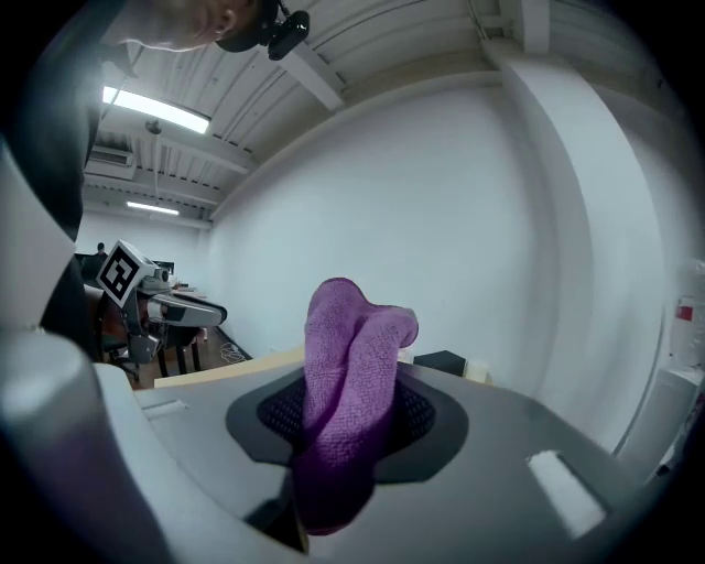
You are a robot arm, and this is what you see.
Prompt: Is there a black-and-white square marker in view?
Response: Yes, there is a black-and-white square marker on the left.

Prompt: Tell me the distance between the cloth at pixel (x=350, y=376) and the spot at pixel (x=361, y=253). Give it in m.
Response: 0.999 metres

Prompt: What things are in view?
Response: purple fabric item, grey surface, person, square marker, ceiling lights, white wall

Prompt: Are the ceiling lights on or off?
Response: on

